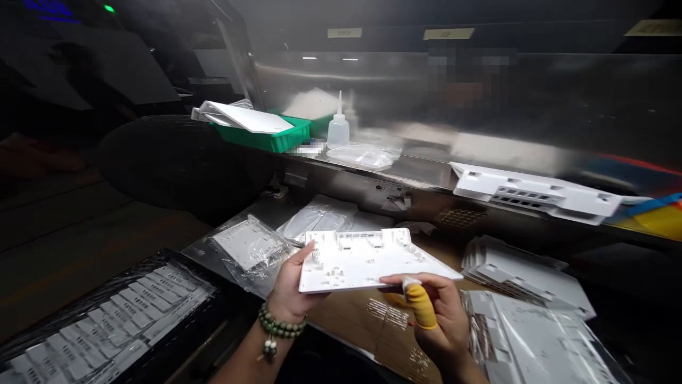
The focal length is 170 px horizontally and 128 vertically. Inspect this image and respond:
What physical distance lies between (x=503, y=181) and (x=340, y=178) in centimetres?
65.8

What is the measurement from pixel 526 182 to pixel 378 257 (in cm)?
32.0

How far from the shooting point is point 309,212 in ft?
2.332

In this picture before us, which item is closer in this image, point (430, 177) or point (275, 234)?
point (430, 177)

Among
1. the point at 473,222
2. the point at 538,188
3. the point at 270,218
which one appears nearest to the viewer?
the point at 538,188

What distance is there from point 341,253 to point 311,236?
0.073 meters

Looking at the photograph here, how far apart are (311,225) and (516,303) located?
62.6 cm

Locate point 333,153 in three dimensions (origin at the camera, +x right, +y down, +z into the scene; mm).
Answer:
(-13, -146, 460)

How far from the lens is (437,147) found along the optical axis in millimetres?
434

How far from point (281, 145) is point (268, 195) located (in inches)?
18.35

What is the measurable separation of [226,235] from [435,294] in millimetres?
688

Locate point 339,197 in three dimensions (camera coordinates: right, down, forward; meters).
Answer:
(0.005, 0.030, 0.845)

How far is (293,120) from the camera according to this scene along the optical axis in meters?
0.536

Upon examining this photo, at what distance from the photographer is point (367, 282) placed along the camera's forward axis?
226 mm

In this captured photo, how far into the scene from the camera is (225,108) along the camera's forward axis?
37.0 cm

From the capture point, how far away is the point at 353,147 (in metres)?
0.485

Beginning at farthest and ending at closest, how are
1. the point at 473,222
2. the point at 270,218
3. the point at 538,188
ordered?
the point at 270,218
the point at 473,222
the point at 538,188

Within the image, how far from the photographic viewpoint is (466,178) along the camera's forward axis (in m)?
0.320

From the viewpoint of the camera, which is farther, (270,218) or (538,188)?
(270,218)

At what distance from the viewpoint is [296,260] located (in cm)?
26.2

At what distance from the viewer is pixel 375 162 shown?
0.433m

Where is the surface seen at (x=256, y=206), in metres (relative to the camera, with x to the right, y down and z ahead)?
(-0.422, 0.089, 0.852)
